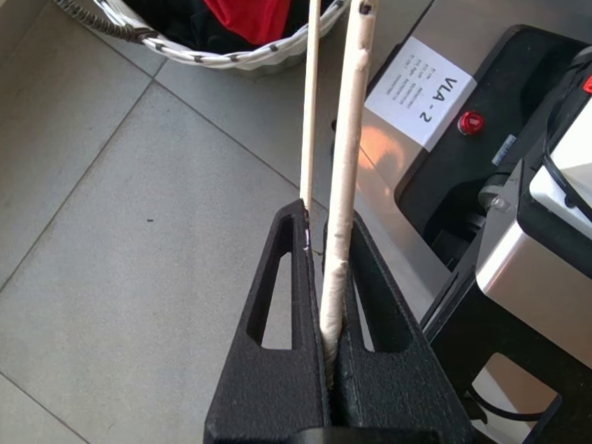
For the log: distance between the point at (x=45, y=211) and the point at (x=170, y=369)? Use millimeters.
363
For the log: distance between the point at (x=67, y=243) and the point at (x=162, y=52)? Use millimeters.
475
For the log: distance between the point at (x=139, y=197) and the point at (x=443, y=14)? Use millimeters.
556
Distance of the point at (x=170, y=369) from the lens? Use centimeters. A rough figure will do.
81
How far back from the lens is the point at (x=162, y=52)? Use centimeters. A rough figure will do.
48
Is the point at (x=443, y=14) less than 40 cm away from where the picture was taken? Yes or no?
No
